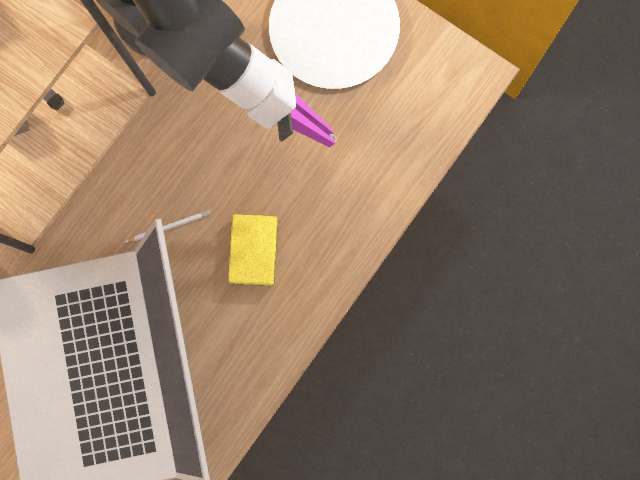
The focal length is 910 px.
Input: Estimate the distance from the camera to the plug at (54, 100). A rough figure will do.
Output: 1.4 meters
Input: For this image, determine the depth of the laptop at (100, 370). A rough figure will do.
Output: 1.4 meters
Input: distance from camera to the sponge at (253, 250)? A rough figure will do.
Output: 1.4 meters
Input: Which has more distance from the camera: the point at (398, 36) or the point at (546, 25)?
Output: the point at (546, 25)
